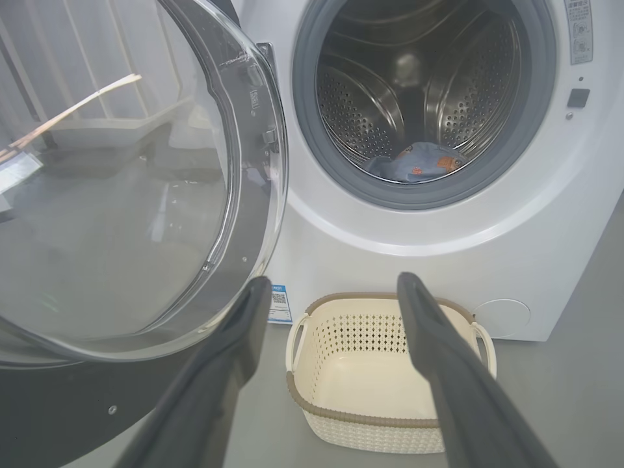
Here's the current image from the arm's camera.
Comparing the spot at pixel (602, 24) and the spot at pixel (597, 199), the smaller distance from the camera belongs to the spot at pixel (602, 24).
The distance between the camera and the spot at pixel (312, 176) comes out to 47.2 cm.
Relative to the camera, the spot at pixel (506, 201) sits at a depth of 42.9 cm.
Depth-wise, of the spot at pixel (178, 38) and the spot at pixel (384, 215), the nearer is the spot at pixel (178, 38).
